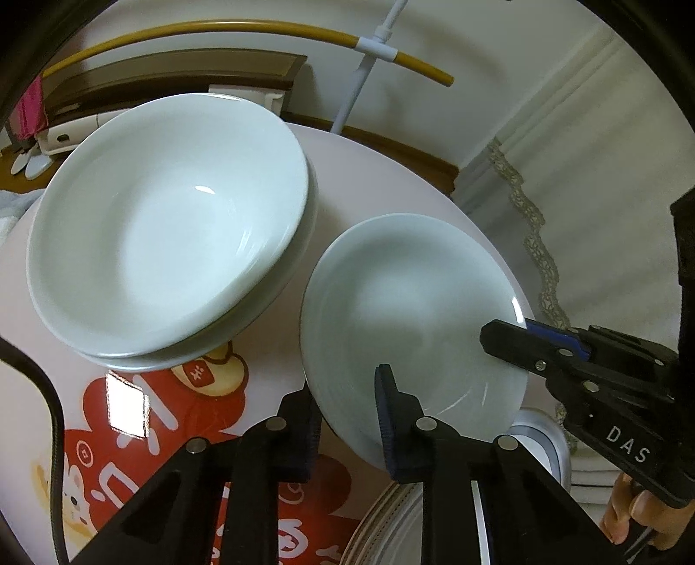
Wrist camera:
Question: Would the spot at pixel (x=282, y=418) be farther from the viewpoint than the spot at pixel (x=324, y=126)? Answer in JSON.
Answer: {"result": false}

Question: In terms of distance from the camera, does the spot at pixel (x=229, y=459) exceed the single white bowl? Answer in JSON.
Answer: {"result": false}

